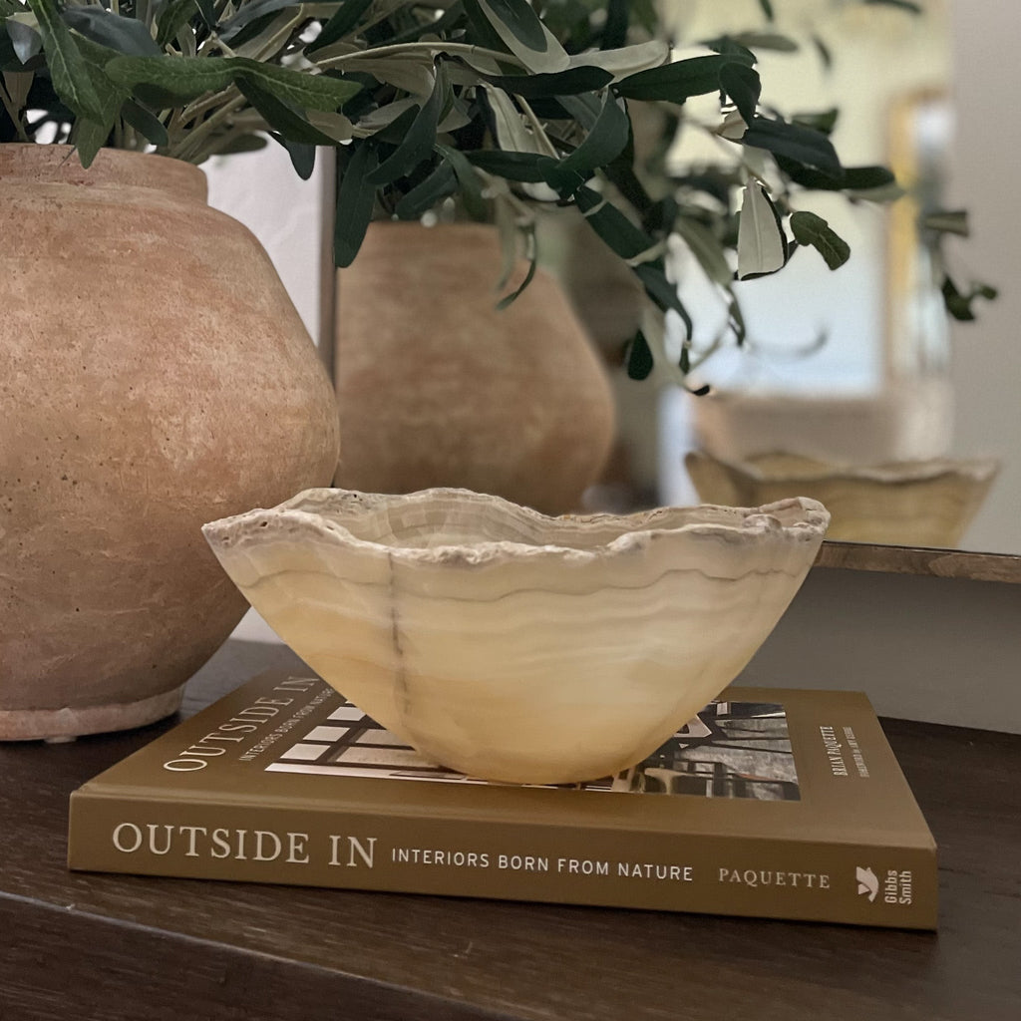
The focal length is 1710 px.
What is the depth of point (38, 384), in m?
0.722
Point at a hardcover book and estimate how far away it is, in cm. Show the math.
Location: (546, 845)
Edge pixels: (75, 796), (926, 826)
Size in the image = √((926 − 75)² + (826 − 796)²) = 852 px
True size ≈ 31.9 cm
Distance from the camera = focal length × true size / size in the image = 1710 × 31.9 / 852 = 64.0 cm
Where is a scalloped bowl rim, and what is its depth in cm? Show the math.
Location: (518, 548)
Edge pixels: (202, 527), (825, 527)
Size in the image = 825 − 202 = 623 px
True size ≈ 23.1 cm
Distance from the camera = focal length × true size / size in the image = 1710 × 23.1 / 623 = 63.4 cm
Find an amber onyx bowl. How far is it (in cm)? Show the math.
Location: (519, 617)
Edge pixels: (249, 601), (770, 627)
Size in the image = √((770 − 249)² + (627 − 601)²) = 522 px
True size ≈ 19.2 cm
Distance from the camera = focal length × true size / size in the image = 1710 × 19.2 / 522 = 62.9 cm
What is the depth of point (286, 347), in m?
0.795
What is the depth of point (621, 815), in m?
0.628
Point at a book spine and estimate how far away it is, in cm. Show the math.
Location: (504, 858)
Edge pixels: (75, 828), (932, 889)
Size in the image = √((932 − 75)² + (889 − 828)²) = 859 px
True size ≈ 31.5 cm
Distance from the camera = focal length × true size / size in the image = 1710 × 31.5 / 859 = 62.7 cm
